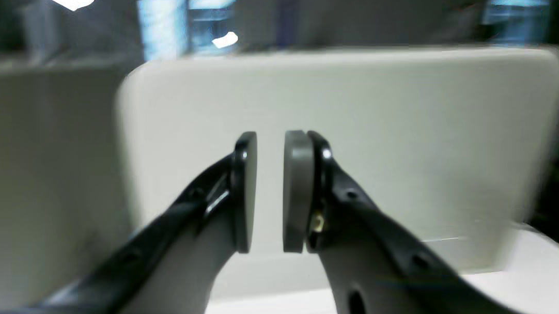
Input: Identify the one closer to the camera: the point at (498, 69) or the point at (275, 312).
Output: the point at (498, 69)
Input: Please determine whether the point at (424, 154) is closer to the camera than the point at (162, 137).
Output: nope
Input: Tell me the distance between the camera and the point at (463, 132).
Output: 47.4 cm
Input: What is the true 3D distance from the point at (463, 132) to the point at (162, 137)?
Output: 48.6 cm
